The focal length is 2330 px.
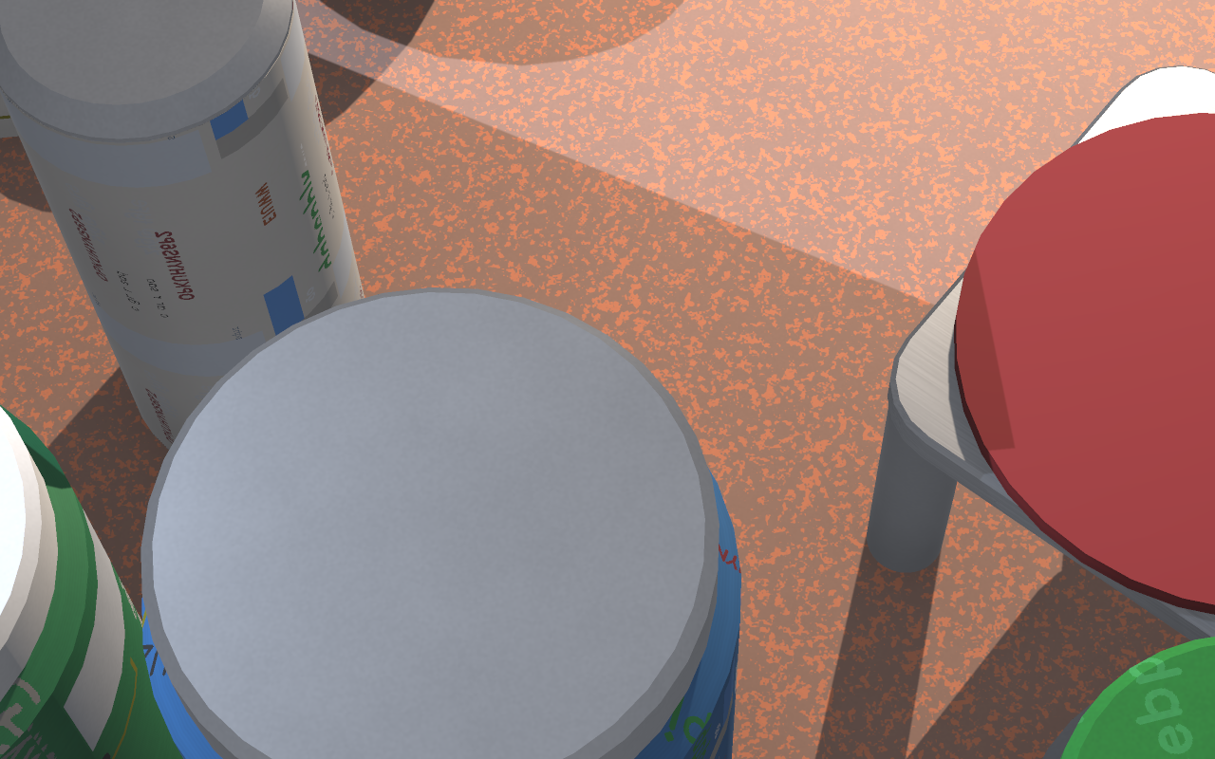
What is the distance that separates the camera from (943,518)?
0.467 meters

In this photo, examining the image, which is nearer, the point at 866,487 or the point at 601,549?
the point at 601,549

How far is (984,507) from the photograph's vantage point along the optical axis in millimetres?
492

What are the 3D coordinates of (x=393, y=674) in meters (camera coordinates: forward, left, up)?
(0.314, 0.029, -0.040)

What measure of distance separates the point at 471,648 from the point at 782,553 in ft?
0.594

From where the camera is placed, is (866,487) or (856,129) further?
(856,129)

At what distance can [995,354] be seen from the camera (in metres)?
0.428

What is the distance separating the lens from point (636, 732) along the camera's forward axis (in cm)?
31.3

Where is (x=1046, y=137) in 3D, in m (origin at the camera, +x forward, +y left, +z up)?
(0.536, -0.101, 0.056)

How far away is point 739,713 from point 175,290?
0.142m

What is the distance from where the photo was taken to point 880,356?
0.509 meters

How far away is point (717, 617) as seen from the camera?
1.098 ft

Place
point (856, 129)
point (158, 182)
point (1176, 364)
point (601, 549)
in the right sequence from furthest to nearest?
point (856, 129) → point (1176, 364) → point (158, 182) → point (601, 549)

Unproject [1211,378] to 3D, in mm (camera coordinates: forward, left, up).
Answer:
(424, -110, 0)

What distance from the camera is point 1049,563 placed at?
1.592 ft

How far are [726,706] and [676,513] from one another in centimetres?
3.7

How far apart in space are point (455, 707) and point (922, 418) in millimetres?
144

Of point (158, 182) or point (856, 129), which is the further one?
point (856, 129)

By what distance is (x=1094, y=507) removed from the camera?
1.353ft

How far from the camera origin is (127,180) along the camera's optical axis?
0.395 metres

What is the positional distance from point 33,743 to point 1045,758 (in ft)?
0.525

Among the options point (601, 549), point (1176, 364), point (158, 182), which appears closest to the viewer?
point (601, 549)

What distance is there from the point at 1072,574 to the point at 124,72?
8.71 inches
